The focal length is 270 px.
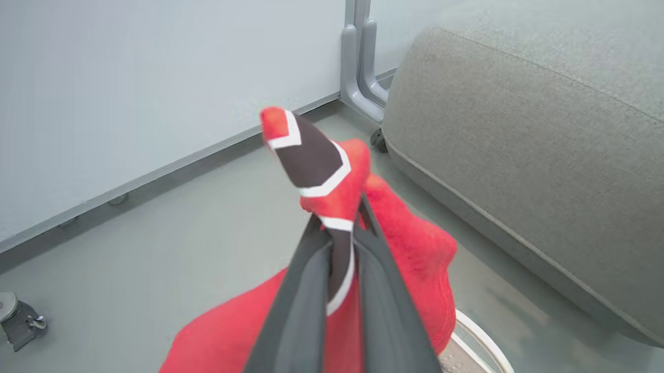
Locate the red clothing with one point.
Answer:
(418, 251)

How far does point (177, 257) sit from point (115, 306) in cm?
11.4

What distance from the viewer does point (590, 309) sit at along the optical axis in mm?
380

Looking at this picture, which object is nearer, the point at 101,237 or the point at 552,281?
the point at 552,281

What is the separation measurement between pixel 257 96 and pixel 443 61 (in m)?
0.363

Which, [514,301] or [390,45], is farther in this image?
[390,45]

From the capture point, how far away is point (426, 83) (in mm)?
403

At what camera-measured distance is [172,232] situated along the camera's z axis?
0.517 m

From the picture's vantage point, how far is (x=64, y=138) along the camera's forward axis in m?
0.388

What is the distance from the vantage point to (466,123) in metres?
0.375

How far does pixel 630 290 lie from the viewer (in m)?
0.305

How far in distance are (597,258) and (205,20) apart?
641 mm

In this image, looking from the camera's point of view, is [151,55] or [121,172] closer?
[151,55]

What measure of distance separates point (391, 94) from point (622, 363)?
571 mm

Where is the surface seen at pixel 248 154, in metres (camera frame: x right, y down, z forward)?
(-0.200, -0.079, 0.654)

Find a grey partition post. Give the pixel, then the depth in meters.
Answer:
[364,66], 0.691 meters

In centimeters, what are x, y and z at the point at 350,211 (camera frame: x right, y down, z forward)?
(0.6, 0.8, 8.9)

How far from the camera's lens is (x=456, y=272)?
1.580 ft

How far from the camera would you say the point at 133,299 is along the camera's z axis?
1.439 feet
